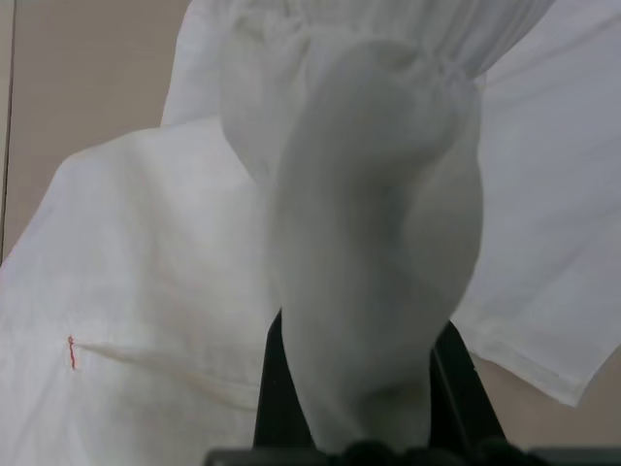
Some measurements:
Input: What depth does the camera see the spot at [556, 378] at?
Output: ~12.5 cm
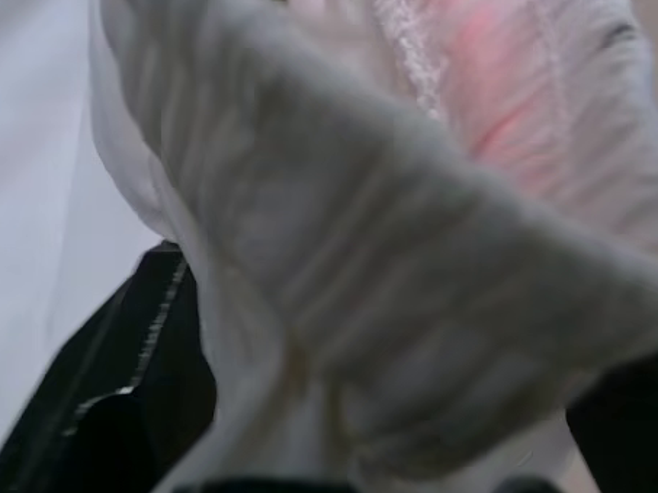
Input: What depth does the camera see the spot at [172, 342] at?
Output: ~6.5 cm
